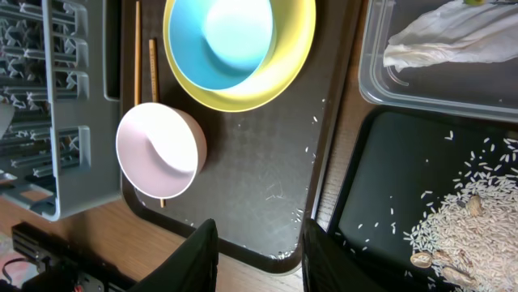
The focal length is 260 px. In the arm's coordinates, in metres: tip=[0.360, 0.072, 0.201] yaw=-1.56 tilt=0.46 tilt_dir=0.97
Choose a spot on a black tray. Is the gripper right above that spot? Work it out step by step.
Black tray: pixel (252, 190)
Going straight down, the gripper lands at: (329, 147)
Error right in the picture ~ -0.093 m
Error up in the picture ~ -0.064 m
Picture right, in the arm's axes = (cos(yaw), sin(yaw)) = (cos(-1.56), sin(-1.56)) = (0.011, -1.000)
Picture up, in the arm's axes = (-sin(yaw), cos(yaw)) = (1.000, 0.011)
Move = error right * picture right + error up * picture up = -0.093 * (0.011, -1.000) + (-0.064) * (1.000, 0.011) = (-0.065, 0.092) m
New position = tip + move = (0.360, 0.072) + (-0.065, 0.092) = (0.295, 0.164) m
Length of the move = sqrt((-0.065)**2 + 0.092**2) = 0.113 m
Lined up (within 0.02 m)? 0.113 >= 0.02, so no
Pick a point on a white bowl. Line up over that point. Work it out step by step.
White bowl: pixel (160, 144)
Going straight down, the gripper lands at: (329, 147)
Error right in the picture ~ -0.230 m
Error up in the picture ~ -0.014 m
Picture right, in the arm's axes = (cos(yaw), sin(yaw)) = (cos(-1.56), sin(-1.56)) = (0.011, -1.000)
Picture up, in the arm's axes = (-sin(yaw), cos(yaw)) = (1.000, 0.011)
Move = error right * picture right + error up * picture up = -0.230 * (0.011, -1.000) + (-0.014) * (1.000, 0.011) = (-0.017, 0.230) m
New position = tip + move = (0.360, 0.072) + (-0.017, 0.230) = (0.343, 0.302) m
Length of the move = sqrt((-0.017)**2 + 0.230**2) = 0.231 m
Lined up already (within 0.02 m)? 0.231 >= 0.02, so no
